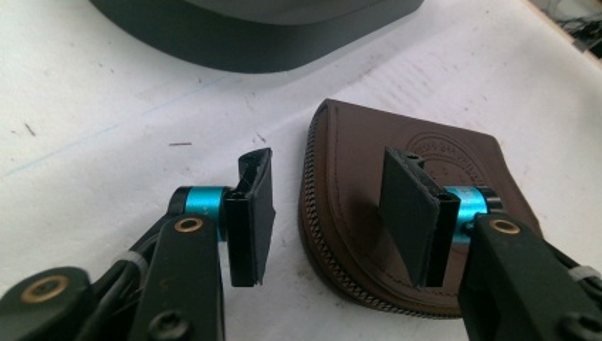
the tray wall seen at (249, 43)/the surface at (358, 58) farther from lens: The surface at (358, 58)
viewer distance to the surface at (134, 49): 5.4 inches
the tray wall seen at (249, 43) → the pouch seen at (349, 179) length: 3.1 inches
